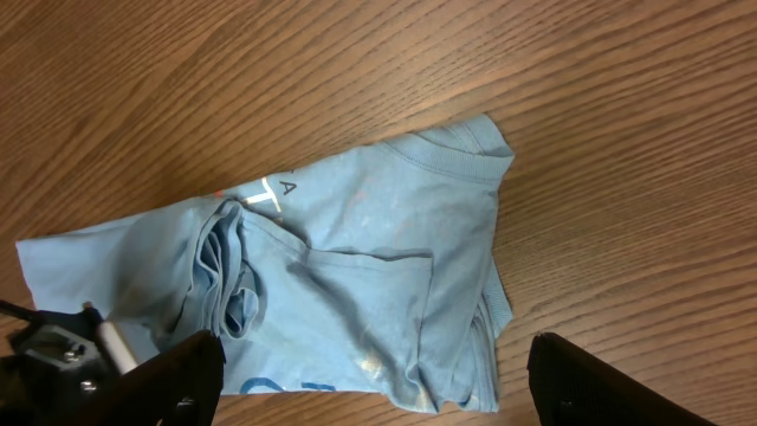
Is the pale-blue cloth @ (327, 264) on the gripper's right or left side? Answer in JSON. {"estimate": "left"}
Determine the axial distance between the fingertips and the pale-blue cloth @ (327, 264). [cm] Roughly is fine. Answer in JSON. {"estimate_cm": 18}
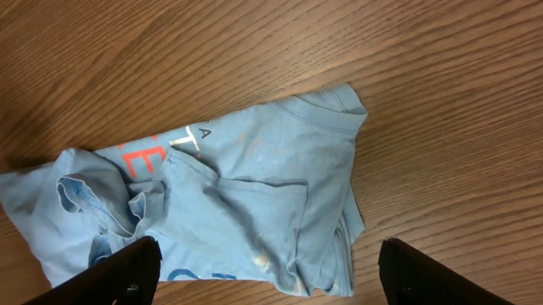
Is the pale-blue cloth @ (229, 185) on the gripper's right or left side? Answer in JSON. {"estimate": "left"}
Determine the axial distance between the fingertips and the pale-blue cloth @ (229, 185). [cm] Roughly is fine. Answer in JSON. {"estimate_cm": 18}
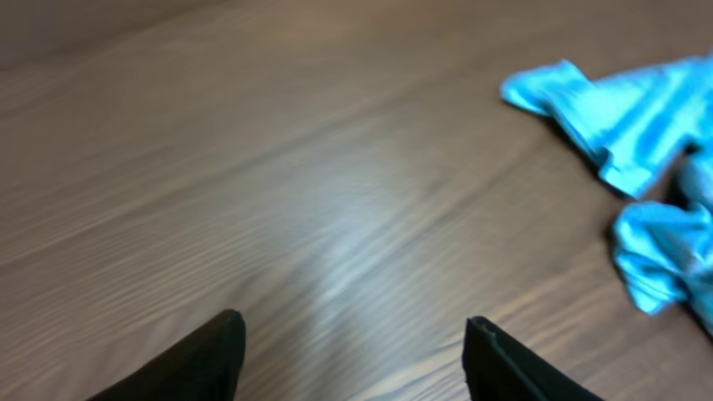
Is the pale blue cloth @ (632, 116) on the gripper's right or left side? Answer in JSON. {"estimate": "right"}
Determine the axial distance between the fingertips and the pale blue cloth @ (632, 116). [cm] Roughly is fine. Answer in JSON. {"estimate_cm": 29}
